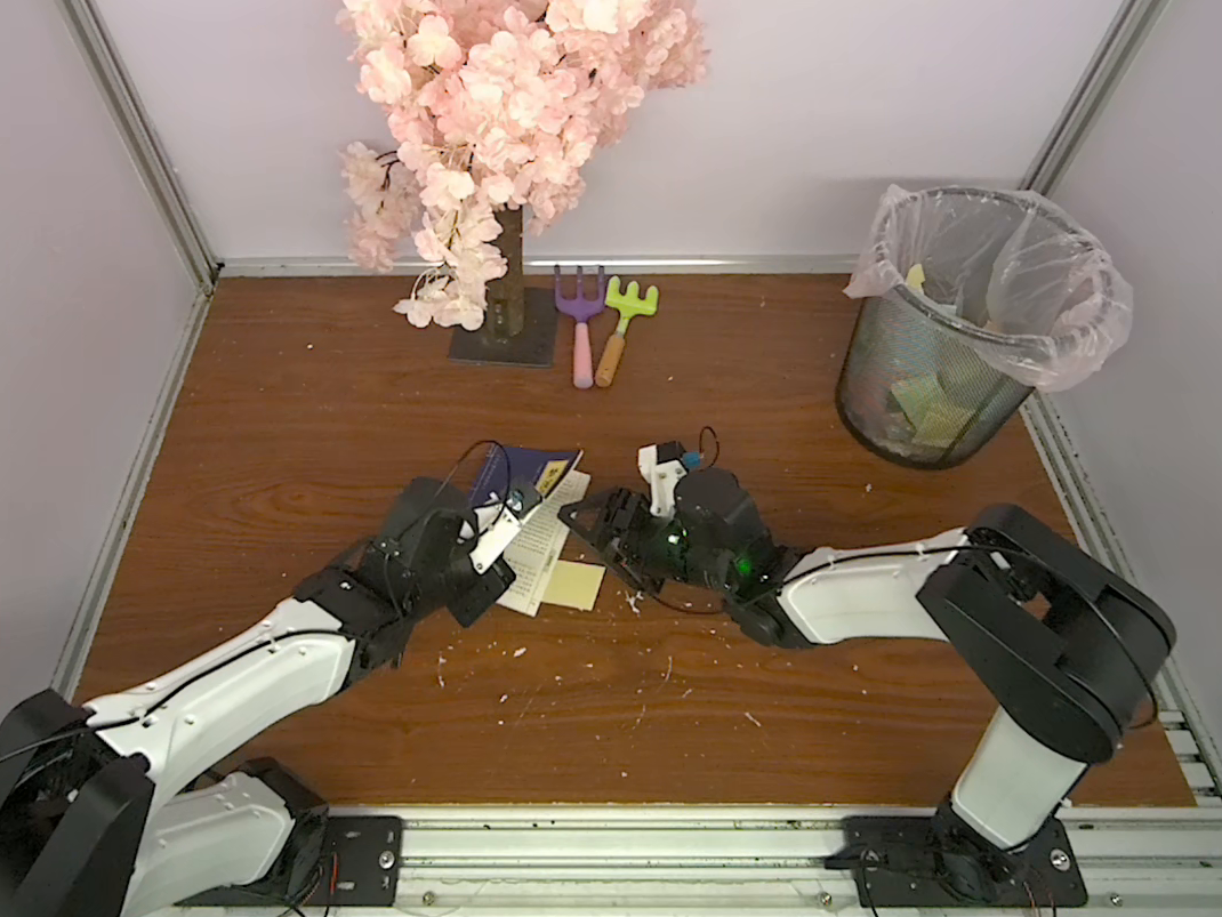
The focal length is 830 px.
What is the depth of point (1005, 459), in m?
1.016
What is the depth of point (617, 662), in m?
0.870
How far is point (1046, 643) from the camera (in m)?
0.475
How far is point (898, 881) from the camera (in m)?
0.736
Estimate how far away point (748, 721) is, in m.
0.830
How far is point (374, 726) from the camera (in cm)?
83.2
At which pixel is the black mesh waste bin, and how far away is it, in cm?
(915, 386), 94.1 cm
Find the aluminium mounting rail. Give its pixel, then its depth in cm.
(475, 899), 74.0 cm
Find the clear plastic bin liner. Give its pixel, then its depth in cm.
(1015, 279), 94.9 cm
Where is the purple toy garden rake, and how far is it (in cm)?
(580, 307), 118.5 cm
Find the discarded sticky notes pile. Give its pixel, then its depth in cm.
(938, 420), 91.7 cm
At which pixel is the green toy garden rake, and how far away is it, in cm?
(626, 306), 118.7 cm
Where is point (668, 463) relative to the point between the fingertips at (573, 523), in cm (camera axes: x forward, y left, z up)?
-2.9, -9.8, 7.0
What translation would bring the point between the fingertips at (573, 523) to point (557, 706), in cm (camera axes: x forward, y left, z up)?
-5.1, 1.8, -17.4
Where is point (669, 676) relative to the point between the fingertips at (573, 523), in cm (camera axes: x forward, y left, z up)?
-3.5, -9.8, -15.1
